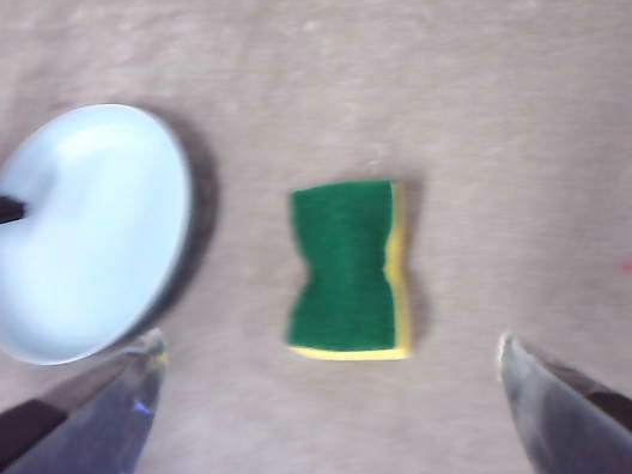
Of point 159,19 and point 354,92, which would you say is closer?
point 354,92

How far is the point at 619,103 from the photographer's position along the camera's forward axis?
30.4 centimetres

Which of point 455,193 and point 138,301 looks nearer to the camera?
point 455,193

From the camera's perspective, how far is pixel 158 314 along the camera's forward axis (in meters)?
0.392

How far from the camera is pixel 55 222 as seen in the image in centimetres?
45.2

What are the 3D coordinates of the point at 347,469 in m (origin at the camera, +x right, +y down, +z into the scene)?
(0.018, 0.133, 0.307)

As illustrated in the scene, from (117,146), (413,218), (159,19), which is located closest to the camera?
(413,218)

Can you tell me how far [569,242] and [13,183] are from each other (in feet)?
1.402

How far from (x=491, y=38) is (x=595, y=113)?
85 mm

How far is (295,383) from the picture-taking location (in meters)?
0.335

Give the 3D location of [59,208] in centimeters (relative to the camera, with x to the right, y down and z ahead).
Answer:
(-21.1, -2.3, 45.5)

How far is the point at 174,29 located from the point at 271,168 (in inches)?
7.05

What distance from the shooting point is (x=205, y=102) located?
0.436 m

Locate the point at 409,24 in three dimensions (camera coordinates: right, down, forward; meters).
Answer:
(0.066, -0.149, 0.379)

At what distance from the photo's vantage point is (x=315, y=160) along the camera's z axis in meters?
0.377

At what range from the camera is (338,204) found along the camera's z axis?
31.5cm

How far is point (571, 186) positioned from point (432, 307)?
0.104 metres

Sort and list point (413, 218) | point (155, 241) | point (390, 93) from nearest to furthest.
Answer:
1. point (413, 218)
2. point (390, 93)
3. point (155, 241)

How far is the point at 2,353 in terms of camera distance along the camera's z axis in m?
0.442

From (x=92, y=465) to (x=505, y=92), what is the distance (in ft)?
1.088

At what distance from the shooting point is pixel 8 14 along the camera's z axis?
58.4cm

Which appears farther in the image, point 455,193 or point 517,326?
point 455,193

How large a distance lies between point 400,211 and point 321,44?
0.161 m
